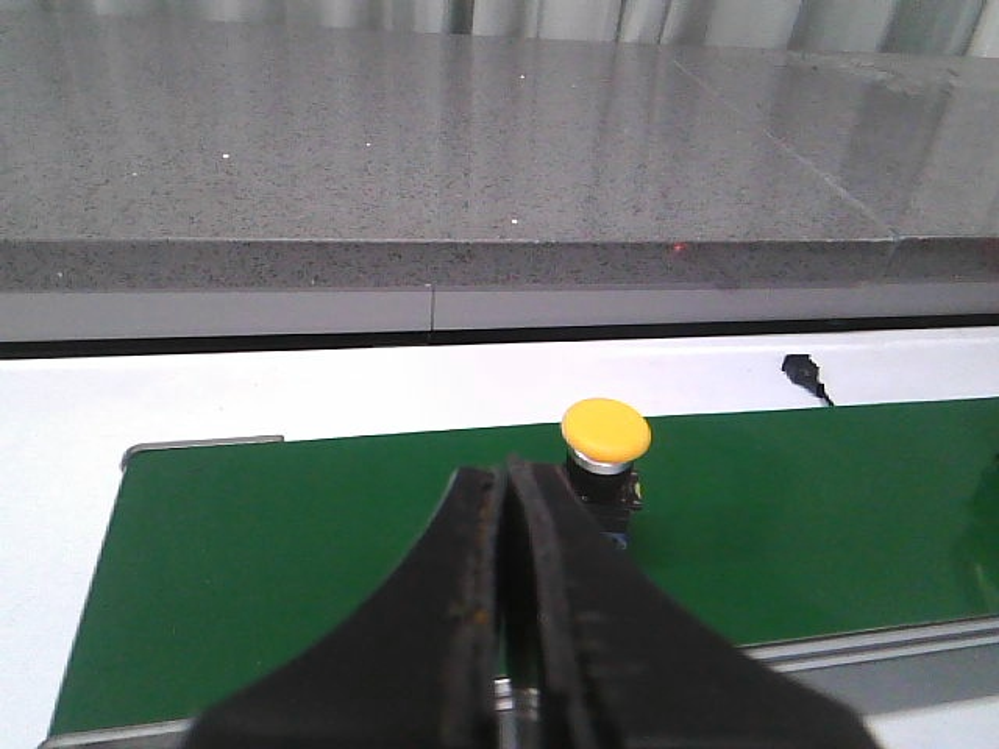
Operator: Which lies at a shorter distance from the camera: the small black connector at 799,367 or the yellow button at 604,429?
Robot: It's the yellow button.
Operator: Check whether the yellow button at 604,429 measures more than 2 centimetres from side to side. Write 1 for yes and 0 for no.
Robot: 1
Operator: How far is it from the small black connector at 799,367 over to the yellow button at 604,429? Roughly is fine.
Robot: 0.34 metres
